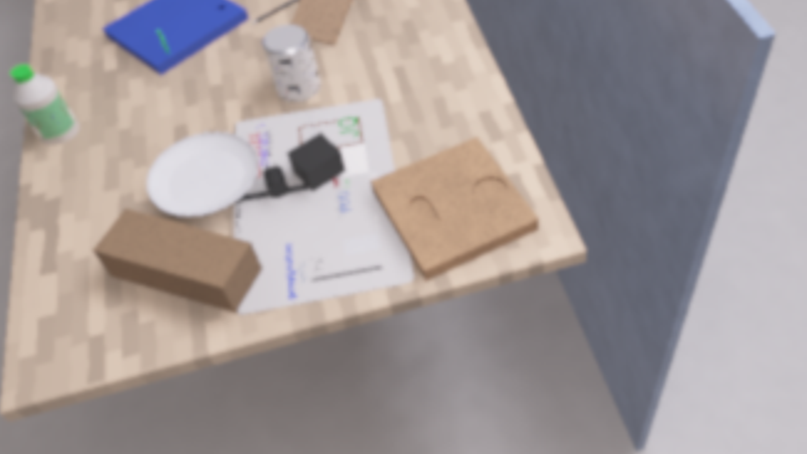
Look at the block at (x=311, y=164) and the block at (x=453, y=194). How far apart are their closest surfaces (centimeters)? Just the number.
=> 6
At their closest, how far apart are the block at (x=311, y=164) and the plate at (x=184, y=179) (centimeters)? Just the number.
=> 5
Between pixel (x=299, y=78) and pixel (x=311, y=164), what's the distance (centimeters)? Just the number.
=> 19
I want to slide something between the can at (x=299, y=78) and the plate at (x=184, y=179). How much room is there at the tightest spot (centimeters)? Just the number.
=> 11
